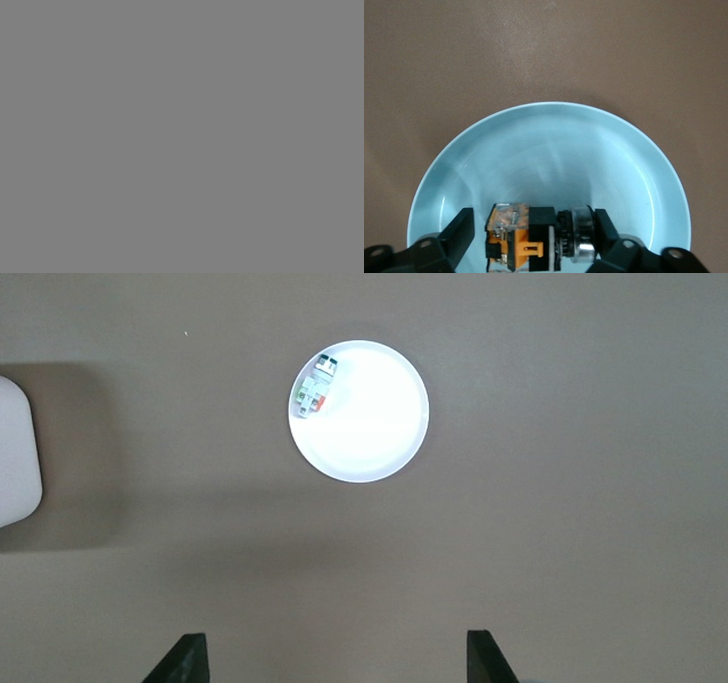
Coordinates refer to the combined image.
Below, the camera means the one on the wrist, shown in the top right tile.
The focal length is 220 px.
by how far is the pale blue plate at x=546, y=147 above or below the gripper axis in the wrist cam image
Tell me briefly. About 5.6 centimetres up.
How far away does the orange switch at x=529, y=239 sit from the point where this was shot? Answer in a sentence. The camera is 13.1 centimetres from the orange switch at x=529, y=239.
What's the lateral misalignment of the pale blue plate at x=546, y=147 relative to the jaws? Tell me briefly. Just about 0.9 centimetres to the right.
